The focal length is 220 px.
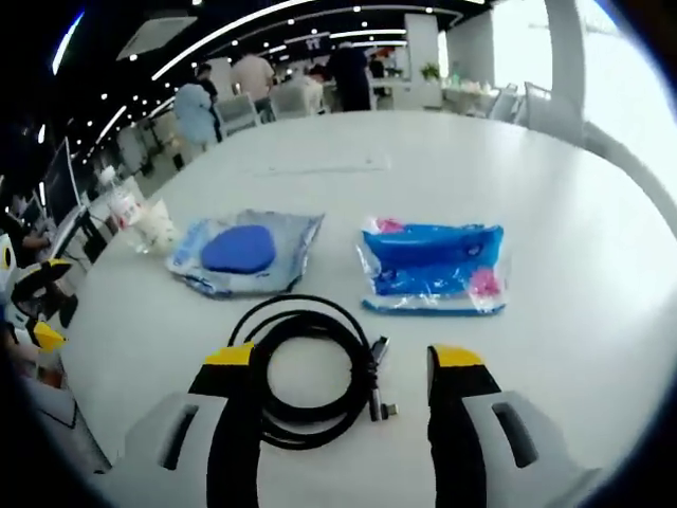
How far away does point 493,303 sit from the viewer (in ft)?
0.534

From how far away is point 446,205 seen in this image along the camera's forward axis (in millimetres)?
271

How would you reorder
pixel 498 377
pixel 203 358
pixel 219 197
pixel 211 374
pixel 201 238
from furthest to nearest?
pixel 219 197, pixel 201 238, pixel 203 358, pixel 498 377, pixel 211 374

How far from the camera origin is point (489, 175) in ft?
1.071

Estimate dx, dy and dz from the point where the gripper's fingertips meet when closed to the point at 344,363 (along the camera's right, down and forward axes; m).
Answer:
(-0.010, 0.029, 0.025)

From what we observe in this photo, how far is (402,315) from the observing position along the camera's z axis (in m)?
0.175

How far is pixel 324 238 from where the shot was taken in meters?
0.254

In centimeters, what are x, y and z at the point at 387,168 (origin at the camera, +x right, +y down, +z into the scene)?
(7.7, -14.1, 36.6)

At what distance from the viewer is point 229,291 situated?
21.1cm

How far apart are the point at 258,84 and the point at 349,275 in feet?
9.606

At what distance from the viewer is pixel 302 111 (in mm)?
1988

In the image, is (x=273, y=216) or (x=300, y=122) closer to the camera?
(x=273, y=216)

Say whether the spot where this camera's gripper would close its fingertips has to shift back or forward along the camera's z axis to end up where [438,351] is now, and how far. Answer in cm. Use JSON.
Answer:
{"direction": "back", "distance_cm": 3.6}

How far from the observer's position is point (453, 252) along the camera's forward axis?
18.2 cm

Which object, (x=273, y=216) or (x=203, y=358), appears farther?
(x=273, y=216)

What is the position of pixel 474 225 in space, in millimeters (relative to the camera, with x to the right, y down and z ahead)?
(157, -29, 235)

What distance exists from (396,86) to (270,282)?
9.779 ft

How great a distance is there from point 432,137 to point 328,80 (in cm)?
277.8

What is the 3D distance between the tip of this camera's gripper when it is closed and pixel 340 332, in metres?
0.034

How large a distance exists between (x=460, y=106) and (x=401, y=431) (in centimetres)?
353.7

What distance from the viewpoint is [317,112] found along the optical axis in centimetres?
209.5

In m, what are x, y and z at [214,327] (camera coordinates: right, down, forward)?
(-0.126, 0.076, 0.184)

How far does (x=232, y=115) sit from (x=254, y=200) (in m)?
2.458

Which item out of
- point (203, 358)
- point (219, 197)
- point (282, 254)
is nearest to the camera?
point (203, 358)

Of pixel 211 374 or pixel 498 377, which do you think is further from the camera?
pixel 498 377

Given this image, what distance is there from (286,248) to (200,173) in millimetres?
533

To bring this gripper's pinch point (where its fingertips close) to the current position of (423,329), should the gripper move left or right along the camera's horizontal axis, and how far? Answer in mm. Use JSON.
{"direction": "right", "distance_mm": 53}
